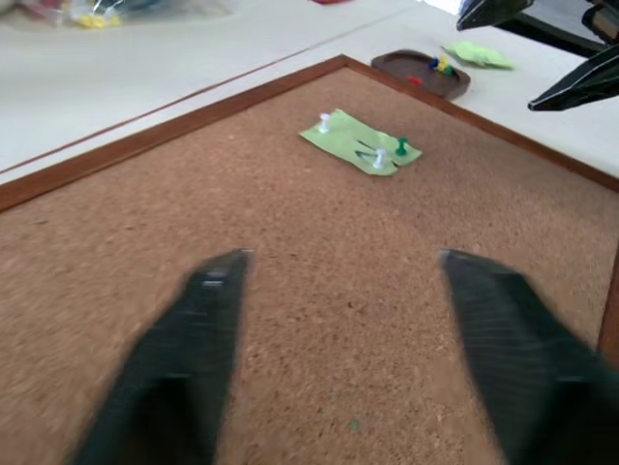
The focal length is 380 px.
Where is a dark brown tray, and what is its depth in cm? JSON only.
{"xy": [387, 65], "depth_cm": 39.1}
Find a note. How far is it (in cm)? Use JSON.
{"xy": [360, 142], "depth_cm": 27.2}
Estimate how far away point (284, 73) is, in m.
0.366
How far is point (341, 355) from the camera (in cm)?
16.0
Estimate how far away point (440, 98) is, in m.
0.347
